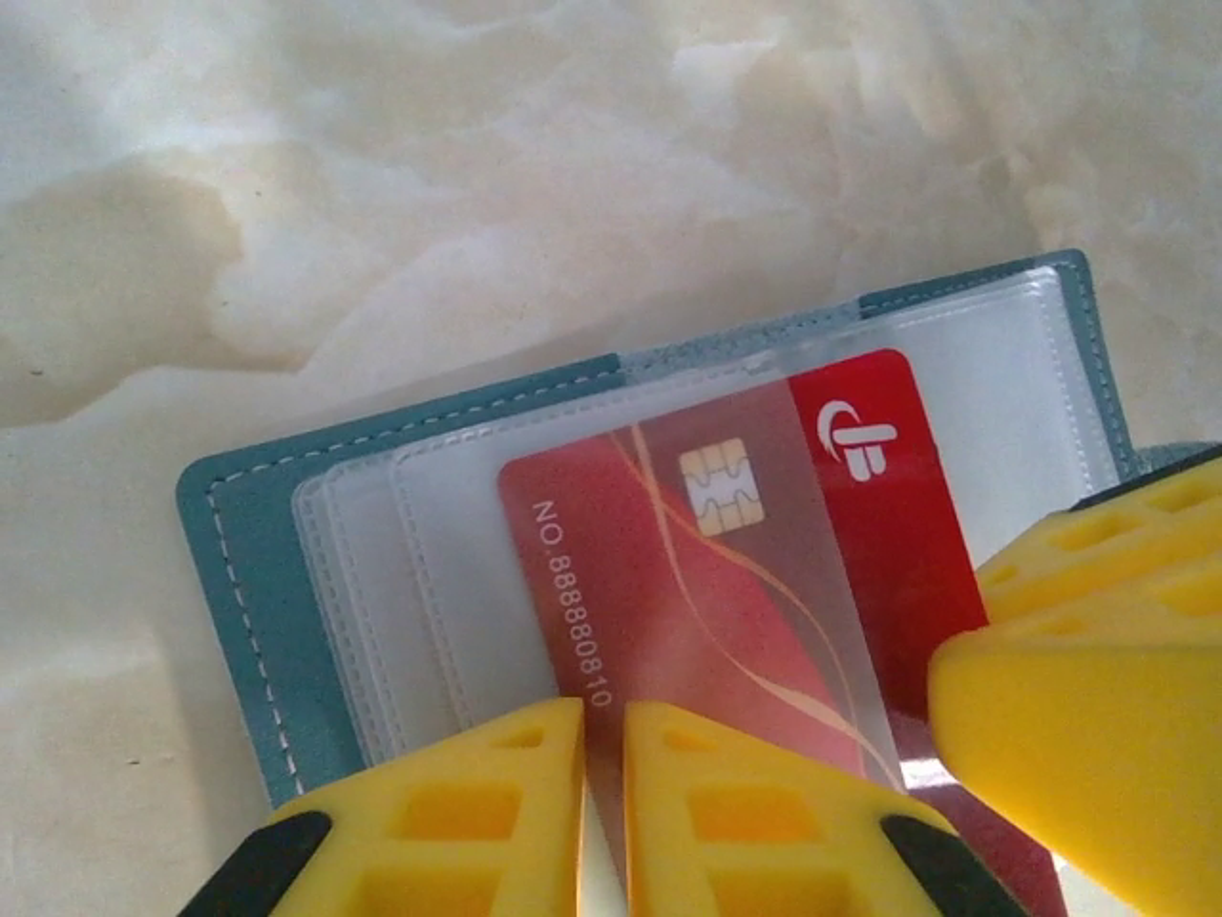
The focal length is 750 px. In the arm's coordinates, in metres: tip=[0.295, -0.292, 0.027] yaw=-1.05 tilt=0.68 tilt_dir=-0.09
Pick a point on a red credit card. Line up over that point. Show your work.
Red credit card: pixel (715, 549)
Going straight down, the gripper lands at: (564, 715)
Offset right in the image ≈ 0.011 m
Offset up in the image ≈ 0.024 m
Image right, in the arm's axes = (cos(yaw), sin(yaw)) = (cos(-1.05), sin(-1.05)) = (0.498, -0.867)
Image up, in the arm's axes = (-sin(yaw), cos(yaw)) = (0.867, 0.498)
Move = offset right × image right + offset up × image up = 0.011 × (0.498, -0.867) + 0.024 × (0.867, 0.498) = (0.026, 0.002) m
Goal = tip + move = (0.295, -0.292) + (0.026, 0.002) = (0.321, -0.290) m
Distance to move = √(0.026² + 0.002²) = 0.026 m
Already lined up (within 0.02 m)? 0.026 ≥ 0.02, so no
